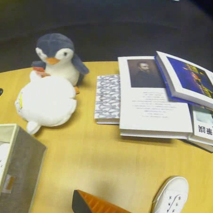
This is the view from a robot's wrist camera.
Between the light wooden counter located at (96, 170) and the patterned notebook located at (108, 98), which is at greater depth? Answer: the patterned notebook
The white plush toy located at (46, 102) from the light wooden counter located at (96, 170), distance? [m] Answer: about 0.233 metres
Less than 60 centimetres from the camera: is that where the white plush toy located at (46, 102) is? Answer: yep
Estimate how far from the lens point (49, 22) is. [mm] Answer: about 470 millimetres
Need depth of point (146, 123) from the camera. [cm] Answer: about 32.5 centimetres
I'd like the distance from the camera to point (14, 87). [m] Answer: about 0.565 metres
